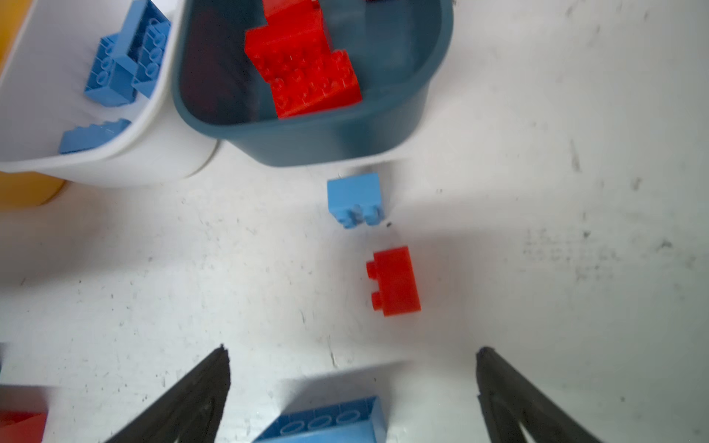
> Between the spot at pixel (239, 99) and the spot at (326, 422), what's the distance (cm)?
21.7 cm
> What's the length of the vector from the red lego at (395, 281) to the small blue lego at (355, 199) (cm)?
4.8 cm
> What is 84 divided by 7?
12
> Quick check: how far is the teal tub at (307, 141) from the spot at pixel (272, 50) (cm)?
9.9 cm
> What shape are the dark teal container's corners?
Rounded
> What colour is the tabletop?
The tabletop is a whitish grey.
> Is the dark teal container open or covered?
Open
